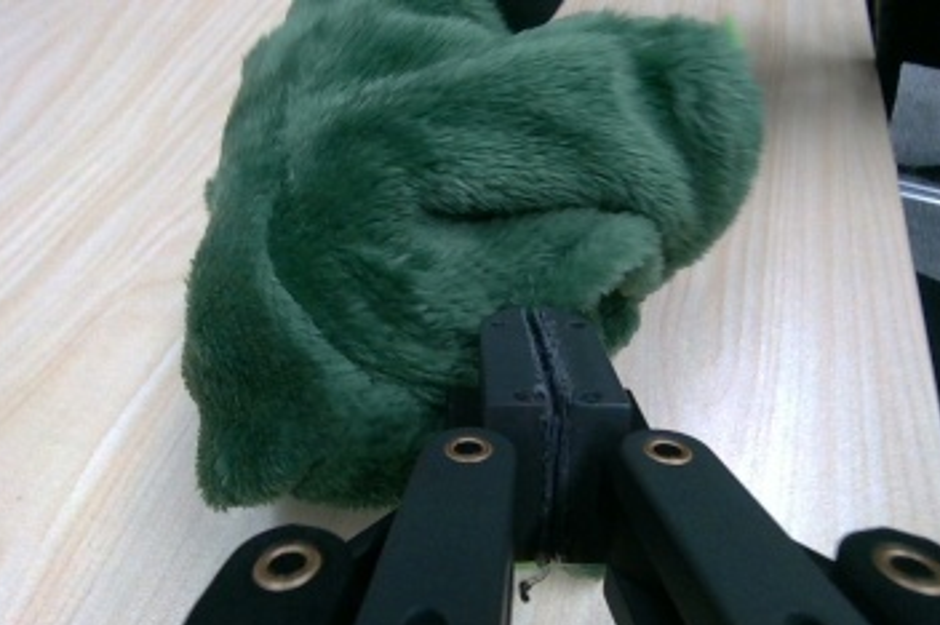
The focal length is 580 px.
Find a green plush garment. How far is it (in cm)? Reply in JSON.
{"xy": [474, 169], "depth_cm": 11.6}
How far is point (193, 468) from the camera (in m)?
0.156
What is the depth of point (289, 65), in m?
0.131
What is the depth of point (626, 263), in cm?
9.8
